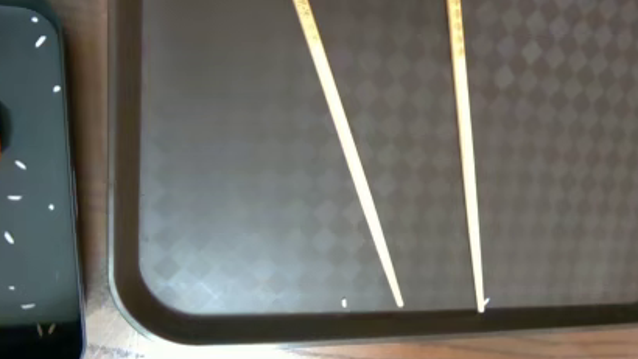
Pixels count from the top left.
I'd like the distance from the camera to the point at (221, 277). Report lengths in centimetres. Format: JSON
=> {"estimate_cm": 29}
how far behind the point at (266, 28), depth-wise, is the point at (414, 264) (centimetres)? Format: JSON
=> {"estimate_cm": 4}
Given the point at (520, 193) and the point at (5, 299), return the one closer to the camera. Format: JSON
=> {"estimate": "point at (5, 299)"}
